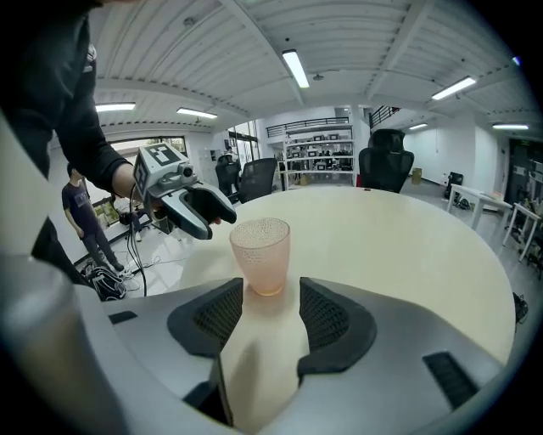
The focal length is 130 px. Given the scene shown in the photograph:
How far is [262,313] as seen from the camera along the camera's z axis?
150 mm

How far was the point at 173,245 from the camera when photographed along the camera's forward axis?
6.796 feet

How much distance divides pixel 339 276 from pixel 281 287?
10.1 cm

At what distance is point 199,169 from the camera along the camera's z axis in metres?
4.202

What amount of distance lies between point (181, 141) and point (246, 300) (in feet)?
18.734

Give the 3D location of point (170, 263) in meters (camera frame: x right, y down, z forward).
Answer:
(-1.510, 0.754, 1.626)

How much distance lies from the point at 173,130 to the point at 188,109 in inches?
76.70

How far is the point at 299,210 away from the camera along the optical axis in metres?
0.495

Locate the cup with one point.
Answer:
(260,254)

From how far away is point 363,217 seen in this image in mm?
376

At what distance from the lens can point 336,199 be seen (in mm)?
572

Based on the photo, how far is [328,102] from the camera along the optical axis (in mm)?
2910

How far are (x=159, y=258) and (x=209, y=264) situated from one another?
2.336 meters

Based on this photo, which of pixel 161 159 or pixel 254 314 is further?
pixel 161 159

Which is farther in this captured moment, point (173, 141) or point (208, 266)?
point (173, 141)

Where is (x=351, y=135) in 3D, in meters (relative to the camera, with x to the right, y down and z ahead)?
(2.369, -2.281, 2.989)

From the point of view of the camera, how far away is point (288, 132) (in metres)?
3.387

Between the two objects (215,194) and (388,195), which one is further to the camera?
(388,195)
